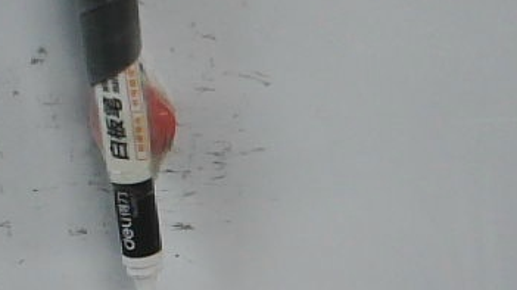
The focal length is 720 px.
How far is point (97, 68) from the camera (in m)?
0.229
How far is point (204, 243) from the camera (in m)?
0.285
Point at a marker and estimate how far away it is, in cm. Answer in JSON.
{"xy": [131, 114], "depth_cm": 23.6}
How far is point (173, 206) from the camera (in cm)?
27.8
